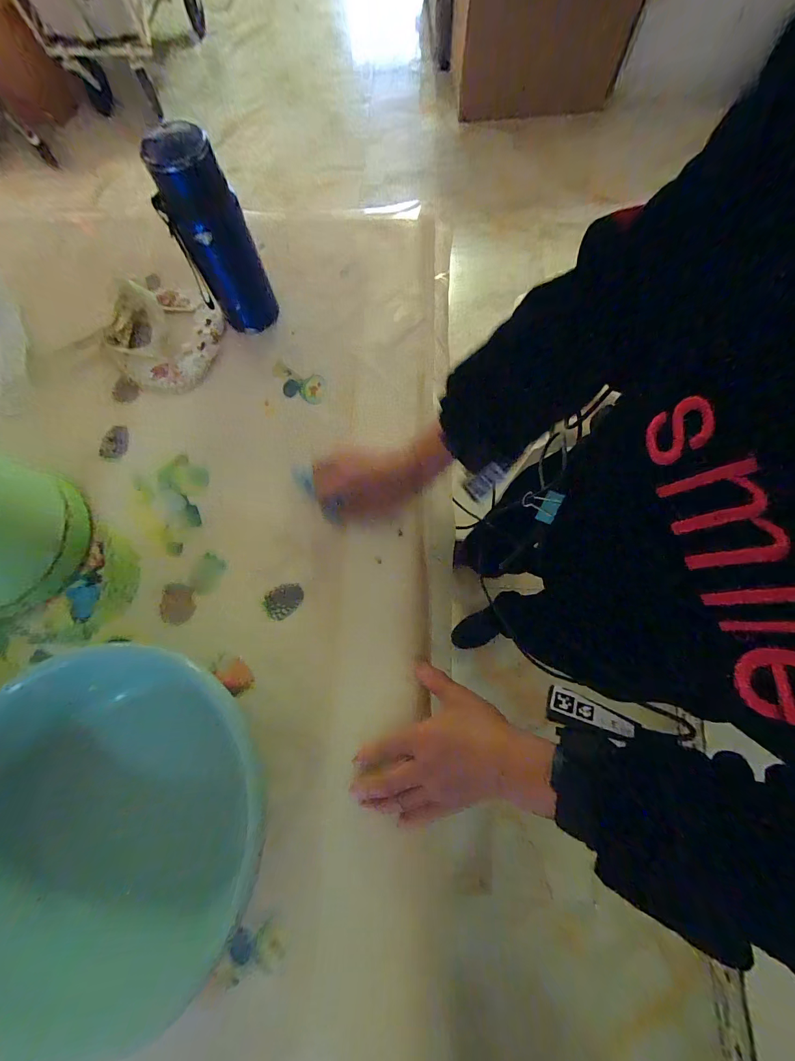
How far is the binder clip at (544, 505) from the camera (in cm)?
37.9
